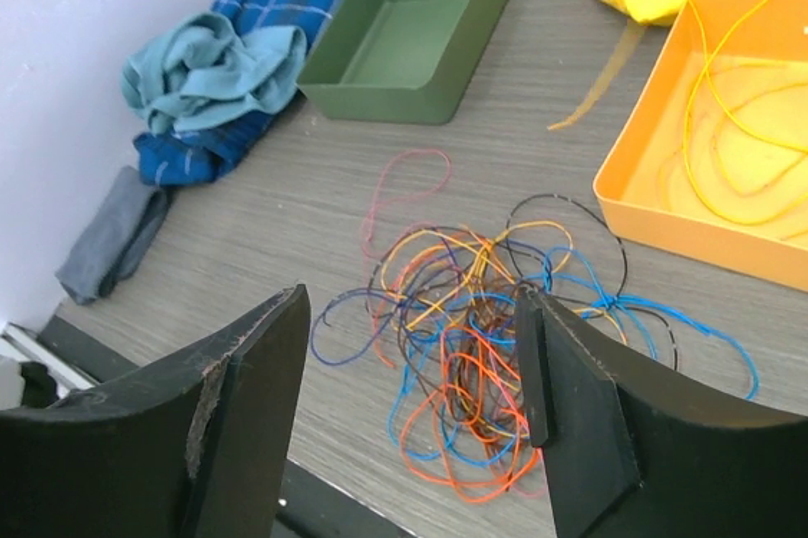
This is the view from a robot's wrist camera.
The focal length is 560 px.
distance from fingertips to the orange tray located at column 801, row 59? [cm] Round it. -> The fingertips are 45 cm from the orange tray located at column 801, row 59.
